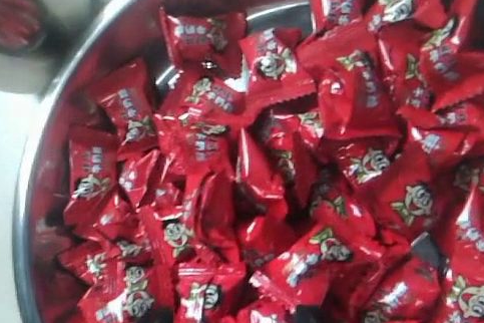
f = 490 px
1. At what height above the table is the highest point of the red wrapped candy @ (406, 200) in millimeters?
16 mm
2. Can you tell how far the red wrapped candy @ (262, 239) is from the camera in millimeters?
181 mm
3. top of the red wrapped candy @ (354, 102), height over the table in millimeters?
18 mm
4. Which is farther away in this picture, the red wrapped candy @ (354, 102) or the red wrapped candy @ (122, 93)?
the red wrapped candy @ (122, 93)
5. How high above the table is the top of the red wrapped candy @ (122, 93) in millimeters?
16 mm
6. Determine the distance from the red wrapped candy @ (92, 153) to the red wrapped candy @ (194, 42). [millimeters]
70 mm
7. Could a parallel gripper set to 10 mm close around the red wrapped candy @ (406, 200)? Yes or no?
no
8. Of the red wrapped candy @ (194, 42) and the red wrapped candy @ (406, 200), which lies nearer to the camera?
the red wrapped candy @ (406, 200)
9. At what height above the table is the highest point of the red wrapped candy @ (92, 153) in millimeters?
20 mm
